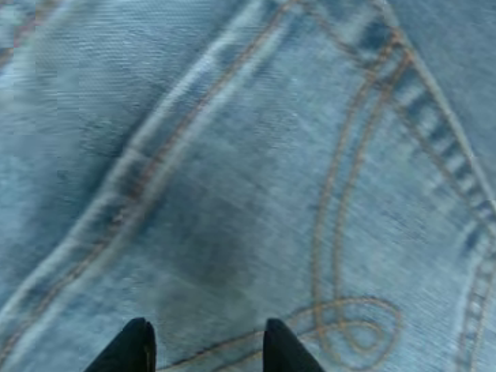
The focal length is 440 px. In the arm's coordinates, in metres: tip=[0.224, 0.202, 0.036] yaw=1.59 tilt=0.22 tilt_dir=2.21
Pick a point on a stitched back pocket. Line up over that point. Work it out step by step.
Stitched back pocket: at (360, 211)
Spot straight below the gripper: (190, 280)
Error right in the picture ~ 0.052 m
Error up in the picture ~ 0.013 m
Picture right, in the arm's axes = (cos(yaw), sin(yaw)) = (cos(1.59), sin(1.59)) = (-0.019, 1.000)
Picture up, in the arm's axes = (-sin(yaw), cos(yaw)) = (-1.000, -0.019)
Move = error right * picture right + error up * picture up = 0.052 * (-0.019, 1.000) + 0.013 * (-1.000, -0.019) = (-0.014, 0.052) m
New position = tip + move = (0.224, 0.202) + (-0.014, 0.052) = (0.210, 0.254) m
Length of the move = sqrt((-0.014)**2 + 0.052**2) = 0.054 m
Lined up before the move (within 0.02 m)? 0.054 >= 0.02, so no
